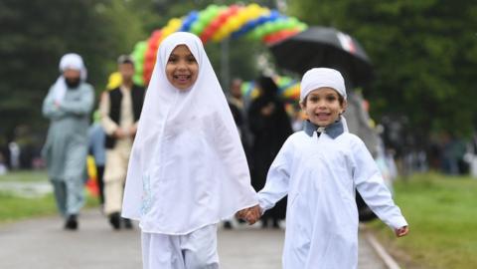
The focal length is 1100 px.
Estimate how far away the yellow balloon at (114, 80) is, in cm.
2008.6
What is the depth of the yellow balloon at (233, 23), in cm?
2020.3
